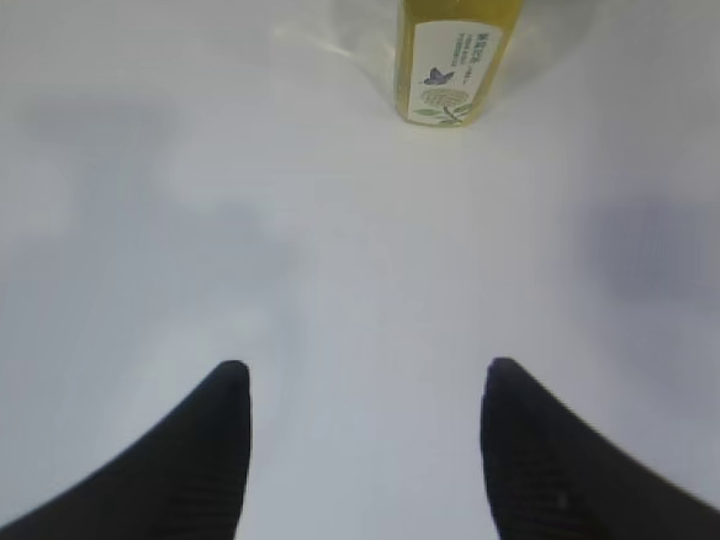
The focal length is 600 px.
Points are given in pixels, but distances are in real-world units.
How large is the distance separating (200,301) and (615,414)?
26.9cm

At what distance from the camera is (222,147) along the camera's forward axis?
1.362 feet

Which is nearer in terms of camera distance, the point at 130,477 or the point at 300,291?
the point at 130,477

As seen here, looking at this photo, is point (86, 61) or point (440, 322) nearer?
point (440, 322)

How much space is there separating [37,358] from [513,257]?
31.3cm

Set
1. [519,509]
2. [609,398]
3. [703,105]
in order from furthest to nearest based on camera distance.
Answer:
[703,105]
[609,398]
[519,509]

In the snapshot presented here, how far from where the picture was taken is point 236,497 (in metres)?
0.110

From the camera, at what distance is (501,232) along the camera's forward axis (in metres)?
0.400

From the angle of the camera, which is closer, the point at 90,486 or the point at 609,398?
the point at 90,486

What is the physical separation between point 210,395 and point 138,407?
0.313m

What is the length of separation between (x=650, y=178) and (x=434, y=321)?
172 mm

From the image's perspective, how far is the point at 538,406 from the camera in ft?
0.324

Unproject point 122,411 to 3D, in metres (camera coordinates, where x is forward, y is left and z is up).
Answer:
(0.386, 0.149, -0.088)

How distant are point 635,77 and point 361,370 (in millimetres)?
274

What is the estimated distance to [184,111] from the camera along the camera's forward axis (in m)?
0.421

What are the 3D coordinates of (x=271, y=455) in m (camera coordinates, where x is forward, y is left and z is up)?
(0.380, 0.054, -0.114)

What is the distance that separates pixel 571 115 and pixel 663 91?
65 millimetres

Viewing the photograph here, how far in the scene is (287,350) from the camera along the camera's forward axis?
390mm

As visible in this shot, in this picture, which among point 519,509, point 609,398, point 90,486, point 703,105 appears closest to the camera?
point 90,486

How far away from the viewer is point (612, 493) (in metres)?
0.076

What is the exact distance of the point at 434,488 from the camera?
1.227ft

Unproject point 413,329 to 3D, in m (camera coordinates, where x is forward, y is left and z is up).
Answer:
(0.390, -0.034, -0.038)

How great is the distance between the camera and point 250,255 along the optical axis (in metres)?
0.401
